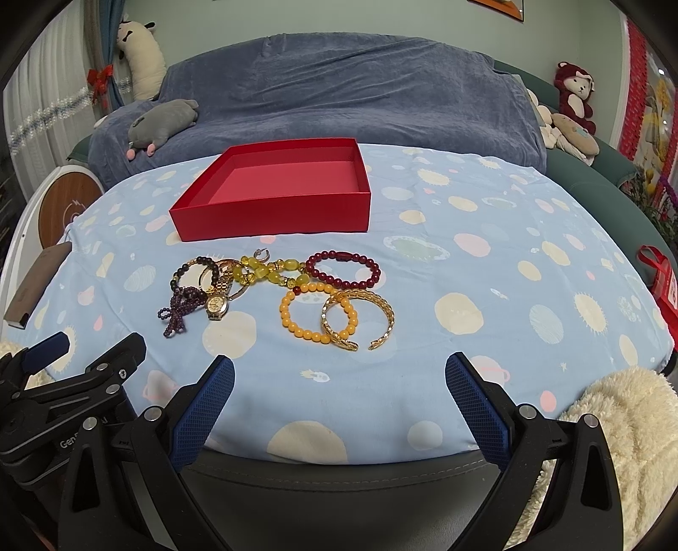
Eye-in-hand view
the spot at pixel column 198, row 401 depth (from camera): 3 inches
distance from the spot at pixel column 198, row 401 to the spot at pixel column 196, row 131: 52 inches
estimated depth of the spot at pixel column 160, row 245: 12 inches
